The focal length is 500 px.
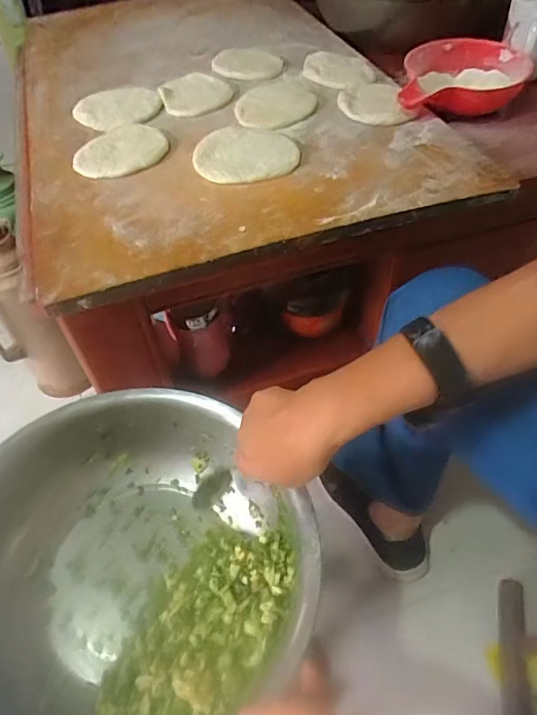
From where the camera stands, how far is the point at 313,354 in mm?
883

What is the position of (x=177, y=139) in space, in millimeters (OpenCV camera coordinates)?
(-112, -271, 621)

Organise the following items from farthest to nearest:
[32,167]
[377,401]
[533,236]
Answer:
[533,236], [32,167], [377,401]

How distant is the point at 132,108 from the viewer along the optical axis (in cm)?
65.9

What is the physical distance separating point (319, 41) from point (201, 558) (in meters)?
0.802

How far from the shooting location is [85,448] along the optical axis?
549mm

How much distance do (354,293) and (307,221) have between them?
30.7cm

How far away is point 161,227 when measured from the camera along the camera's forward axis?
518 millimetres

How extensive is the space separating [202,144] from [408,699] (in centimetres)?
77.8

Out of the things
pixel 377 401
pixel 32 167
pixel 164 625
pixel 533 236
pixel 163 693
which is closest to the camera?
pixel 377 401

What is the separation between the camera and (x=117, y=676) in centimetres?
45.5

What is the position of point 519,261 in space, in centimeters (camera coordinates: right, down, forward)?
(37.3, -14.3, 72.7)

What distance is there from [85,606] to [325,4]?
89.0cm

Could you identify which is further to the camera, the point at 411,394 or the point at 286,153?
the point at 286,153

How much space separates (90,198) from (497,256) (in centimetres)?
54.9

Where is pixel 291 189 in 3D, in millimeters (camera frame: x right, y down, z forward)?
(26, -184, 543)

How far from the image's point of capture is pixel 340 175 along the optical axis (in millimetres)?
558

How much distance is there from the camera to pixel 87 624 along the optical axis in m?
0.494

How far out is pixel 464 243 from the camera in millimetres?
679

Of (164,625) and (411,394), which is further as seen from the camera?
(164,625)

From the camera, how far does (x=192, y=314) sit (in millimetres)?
682

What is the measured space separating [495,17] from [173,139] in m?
0.548

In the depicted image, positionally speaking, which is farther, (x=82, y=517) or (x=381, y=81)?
(x=381, y=81)
